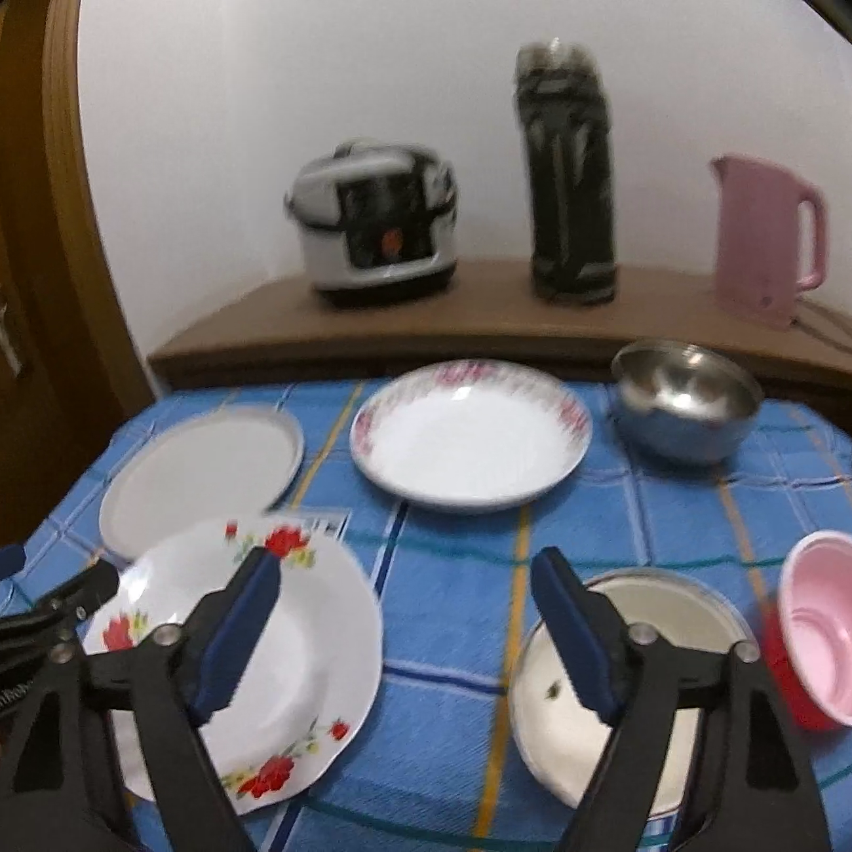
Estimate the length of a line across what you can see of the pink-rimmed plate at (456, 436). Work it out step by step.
Actual span ≈ 17.7 cm
Edge pixels: (350, 436), (590, 436)
Span in pixels = 590 - 350 = 240 px
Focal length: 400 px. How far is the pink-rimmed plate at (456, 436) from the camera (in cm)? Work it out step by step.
Depth = focal length × actual span / span in pixels = 400 × 17.7 / 240 = 29.5 cm
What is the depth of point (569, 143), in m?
0.300
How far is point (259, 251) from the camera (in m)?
0.755
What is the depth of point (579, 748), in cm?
13.0
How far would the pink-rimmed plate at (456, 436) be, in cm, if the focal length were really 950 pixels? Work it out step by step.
Depth = focal length × actual span / span in pixels = 950 × 17.7 / 240 = 70.1 cm
